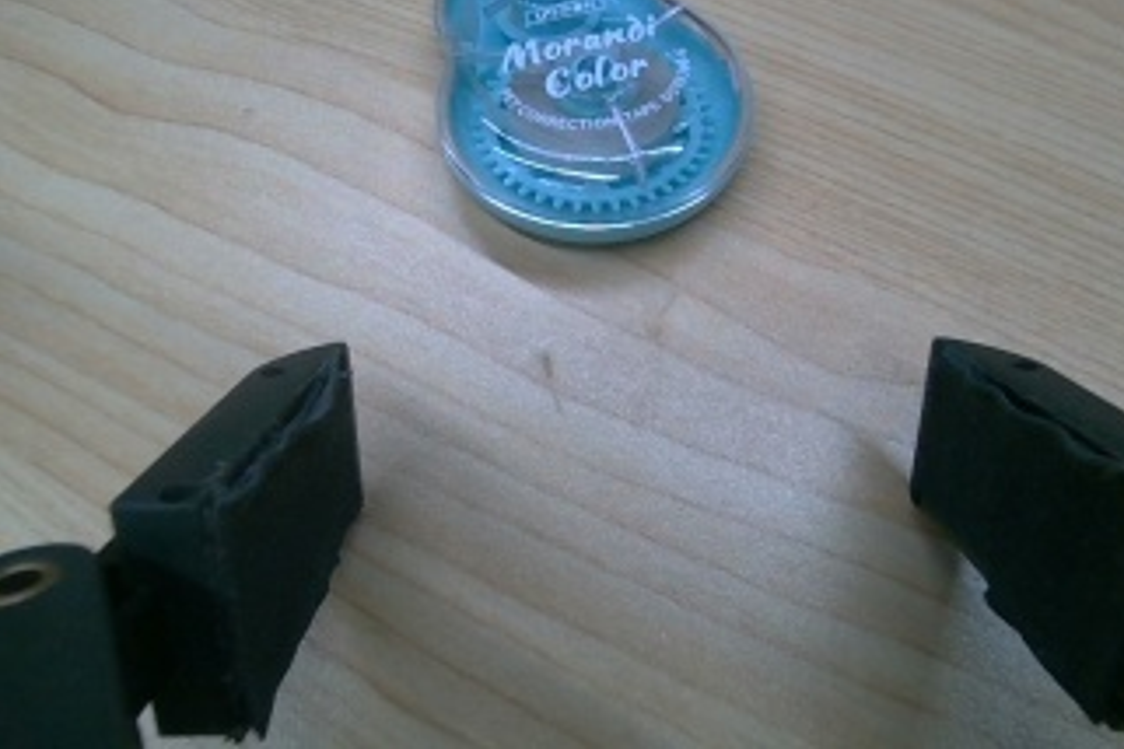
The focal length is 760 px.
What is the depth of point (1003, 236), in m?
0.125
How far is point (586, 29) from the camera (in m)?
0.128
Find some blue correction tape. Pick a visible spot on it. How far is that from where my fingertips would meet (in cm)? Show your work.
Where the fingertips would meet: at (629, 373), depth ~ 11.2 cm
Blue correction tape: at (593, 92), depth ~ 11.9 cm
Forward = object depth - fingertip depth = 11.9 - 11.2 = 0.7 cm
Right of the fingertips ~ -0.5 cm
Down from the fingertips ~ -4.3 cm
Straight-line distance = sqrt(forward**2 + right**2 + down**2) = sqrt(0.7**2 + (-0.5)**2 + (-4.3)**2) = 4.4 cm
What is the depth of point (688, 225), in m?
0.126
